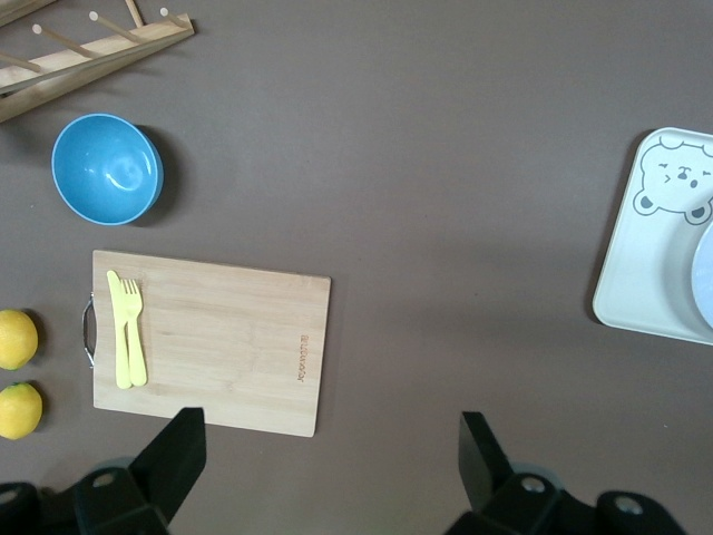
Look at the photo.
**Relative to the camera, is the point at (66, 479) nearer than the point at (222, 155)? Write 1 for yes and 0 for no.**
0

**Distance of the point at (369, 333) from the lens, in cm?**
The range from the camera to the point at (369, 333) is 61.2cm.

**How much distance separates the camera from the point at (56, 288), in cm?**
The range from the camera to the point at (56, 288) is 61.5cm.

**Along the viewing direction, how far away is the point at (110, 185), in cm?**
From the viewpoint of this photo, the point at (110, 185) is 57.0cm away.

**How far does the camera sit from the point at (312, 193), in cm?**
The distance from the camera to the point at (312, 193) is 57.9cm.

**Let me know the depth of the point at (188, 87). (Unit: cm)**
In camera coordinates, the point at (188, 87) has a depth of 56.0cm.

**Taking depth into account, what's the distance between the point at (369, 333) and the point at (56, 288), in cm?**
The point at (369, 333) and the point at (56, 288) are 45.4cm apart.

